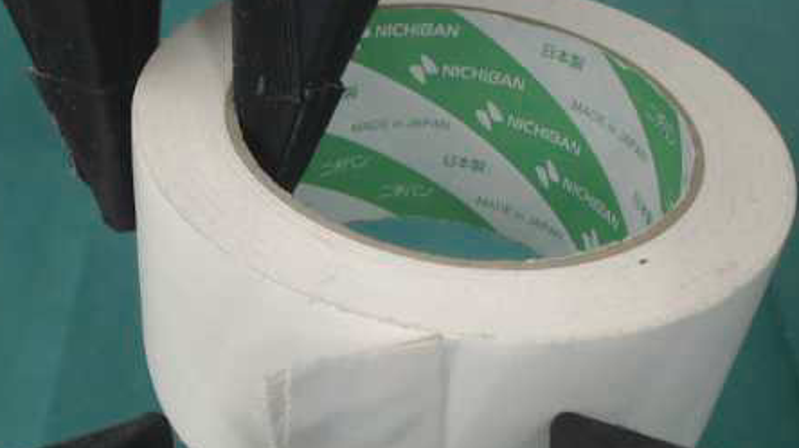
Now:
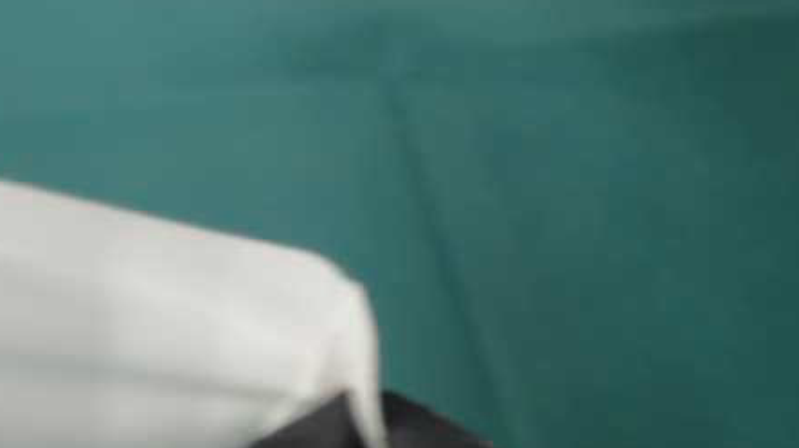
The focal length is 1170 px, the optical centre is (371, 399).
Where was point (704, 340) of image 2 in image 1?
out of view
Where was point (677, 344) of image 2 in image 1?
out of view
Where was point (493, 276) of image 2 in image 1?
out of view
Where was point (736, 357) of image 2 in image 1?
out of view
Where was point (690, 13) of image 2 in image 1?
out of view
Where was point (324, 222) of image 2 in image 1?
[755, 361]
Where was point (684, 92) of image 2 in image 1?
out of view
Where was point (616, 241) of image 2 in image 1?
out of view
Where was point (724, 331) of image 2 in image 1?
out of view
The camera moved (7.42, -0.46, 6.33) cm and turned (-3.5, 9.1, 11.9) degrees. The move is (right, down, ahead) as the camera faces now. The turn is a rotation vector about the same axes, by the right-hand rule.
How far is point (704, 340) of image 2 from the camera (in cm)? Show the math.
Same point in image 1: out of view, so can't triangulate
Depth by eye ≈ 32.2 cm
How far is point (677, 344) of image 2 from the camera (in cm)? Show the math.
Same point in image 1: out of view, so can't triangulate
Depth by eye ≈ 32.1 cm
